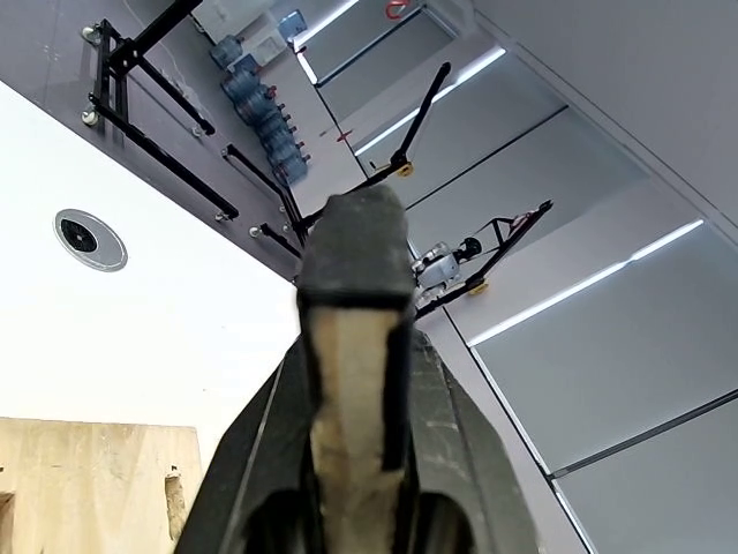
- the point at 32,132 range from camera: 0.294 metres
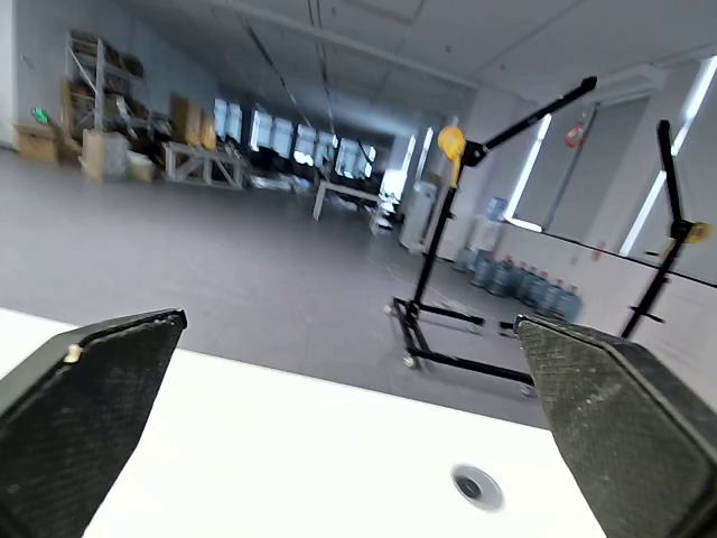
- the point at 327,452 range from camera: 0.371 metres
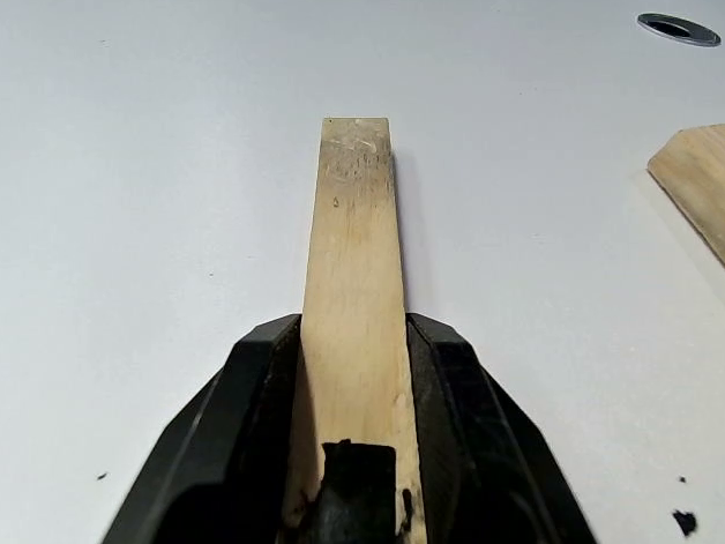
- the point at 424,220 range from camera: 0.130 metres
